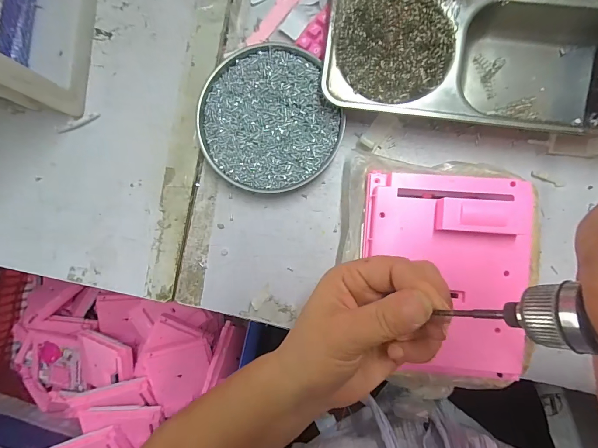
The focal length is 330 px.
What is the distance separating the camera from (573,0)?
27.4 centimetres

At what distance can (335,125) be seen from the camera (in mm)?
304

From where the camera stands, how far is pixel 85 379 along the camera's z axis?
0.79 m

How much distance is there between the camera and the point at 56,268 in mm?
338

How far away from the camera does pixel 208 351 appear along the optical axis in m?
0.71

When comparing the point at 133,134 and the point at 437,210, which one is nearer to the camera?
the point at 437,210

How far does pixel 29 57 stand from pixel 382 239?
375 millimetres

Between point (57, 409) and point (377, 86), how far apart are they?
3.703 ft

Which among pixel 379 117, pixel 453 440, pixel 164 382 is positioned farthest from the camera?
pixel 164 382

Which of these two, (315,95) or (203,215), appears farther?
(203,215)

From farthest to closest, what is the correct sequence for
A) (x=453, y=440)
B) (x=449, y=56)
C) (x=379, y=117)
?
1. (x=379, y=117)
2. (x=449, y=56)
3. (x=453, y=440)

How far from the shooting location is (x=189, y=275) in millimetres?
334

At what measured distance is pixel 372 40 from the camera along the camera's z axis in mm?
277

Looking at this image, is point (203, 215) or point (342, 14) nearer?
point (342, 14)

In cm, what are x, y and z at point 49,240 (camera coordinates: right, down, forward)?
(-25.8, 1.7, 34.1)

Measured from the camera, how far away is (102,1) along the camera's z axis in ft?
1.12

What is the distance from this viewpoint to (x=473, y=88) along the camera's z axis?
31.0cm

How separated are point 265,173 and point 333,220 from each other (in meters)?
0.08

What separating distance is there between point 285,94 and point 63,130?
0.759 feet

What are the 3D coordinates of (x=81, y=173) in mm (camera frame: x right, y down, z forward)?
(-223, -52, 340)

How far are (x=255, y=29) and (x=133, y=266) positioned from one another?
10.55 inches

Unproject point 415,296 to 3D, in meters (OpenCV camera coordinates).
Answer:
(0.058, 0.036, 0.164)

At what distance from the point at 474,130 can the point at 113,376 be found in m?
0.81
